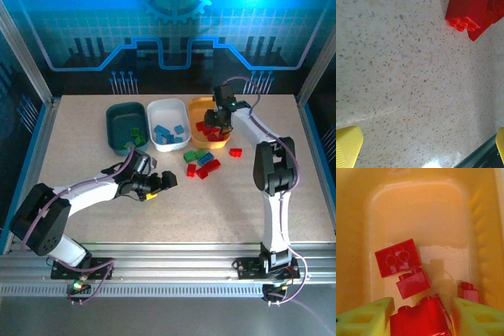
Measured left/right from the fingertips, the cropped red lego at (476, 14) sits 0.052 m to the right.
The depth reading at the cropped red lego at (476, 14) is 0.152 m.
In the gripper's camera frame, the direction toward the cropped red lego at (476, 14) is up.
